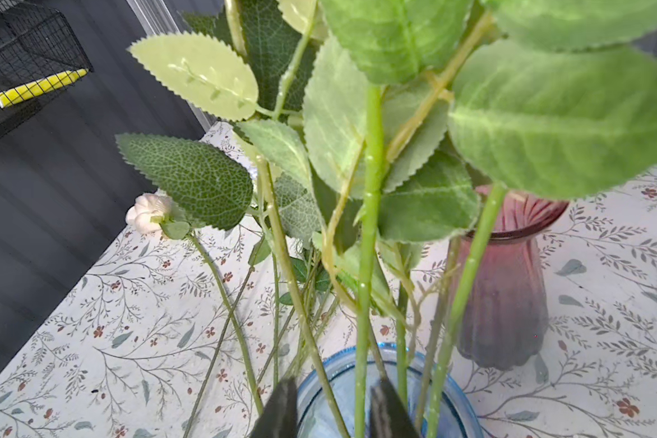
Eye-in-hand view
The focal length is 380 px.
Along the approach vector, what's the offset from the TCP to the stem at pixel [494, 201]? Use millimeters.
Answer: 44 mm
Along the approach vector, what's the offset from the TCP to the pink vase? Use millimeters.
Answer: 174 mm
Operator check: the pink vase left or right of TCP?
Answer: right
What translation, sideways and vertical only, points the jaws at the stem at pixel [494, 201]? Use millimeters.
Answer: 53 mm right and 29 mm up
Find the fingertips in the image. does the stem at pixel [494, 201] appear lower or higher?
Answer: higher
